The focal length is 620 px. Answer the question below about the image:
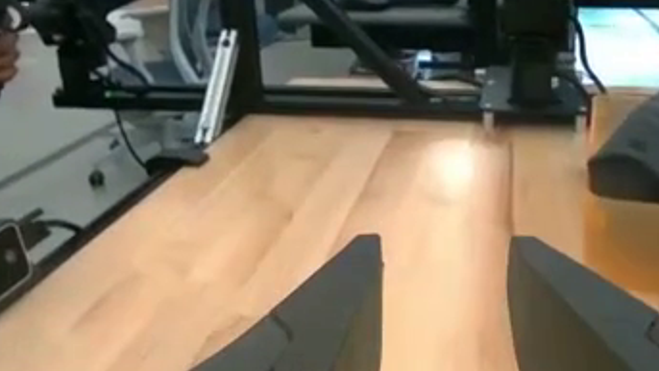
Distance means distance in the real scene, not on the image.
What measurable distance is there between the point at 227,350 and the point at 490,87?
0.76 m

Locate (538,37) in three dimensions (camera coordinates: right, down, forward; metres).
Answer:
(0.241, -0.170, 0.688)

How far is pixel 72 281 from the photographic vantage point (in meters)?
0.47

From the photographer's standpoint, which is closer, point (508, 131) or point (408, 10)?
point (508, 131)

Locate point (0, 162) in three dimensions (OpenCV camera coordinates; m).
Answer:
(-1.375, -0.102, 2.773)

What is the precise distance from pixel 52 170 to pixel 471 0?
2309 mm

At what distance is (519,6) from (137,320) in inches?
19.75

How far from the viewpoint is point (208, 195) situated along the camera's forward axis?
23.30 inches

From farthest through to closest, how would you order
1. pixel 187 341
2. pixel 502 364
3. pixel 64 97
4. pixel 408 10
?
pixel 408 10, pixel 64 97, pixel 187 341, pixel 502 364

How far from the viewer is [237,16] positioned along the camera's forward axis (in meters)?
0.76

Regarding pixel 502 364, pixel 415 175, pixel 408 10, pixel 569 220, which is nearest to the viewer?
pixel 502 364

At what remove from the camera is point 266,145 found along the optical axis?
702mm

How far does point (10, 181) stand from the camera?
271.6cm

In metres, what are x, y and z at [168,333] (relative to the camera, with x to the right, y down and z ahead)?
(-0.099, 0.091, 0.404)

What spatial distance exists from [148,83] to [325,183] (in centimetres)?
38.7

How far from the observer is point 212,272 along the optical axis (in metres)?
0.47

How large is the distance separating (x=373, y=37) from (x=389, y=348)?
31.42 inches

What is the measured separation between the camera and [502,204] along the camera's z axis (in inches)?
20.97

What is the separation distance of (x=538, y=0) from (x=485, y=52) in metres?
0.36

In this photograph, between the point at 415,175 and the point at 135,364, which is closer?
the point at 135,364

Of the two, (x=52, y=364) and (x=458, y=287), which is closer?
(x=52, y=364)

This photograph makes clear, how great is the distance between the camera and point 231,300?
1.416 feet

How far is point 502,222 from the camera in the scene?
504mm
